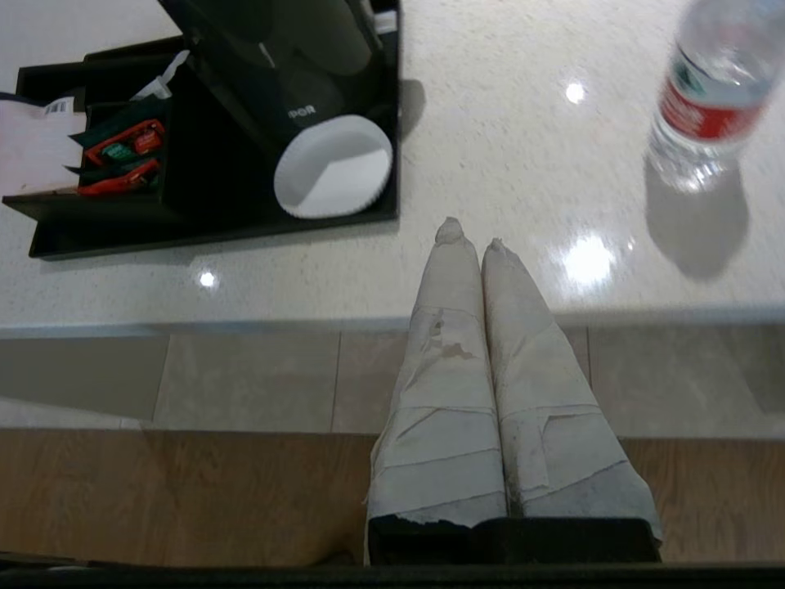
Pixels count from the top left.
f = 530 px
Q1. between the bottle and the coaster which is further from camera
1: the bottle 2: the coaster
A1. 2

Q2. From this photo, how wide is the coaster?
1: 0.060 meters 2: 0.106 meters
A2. 2

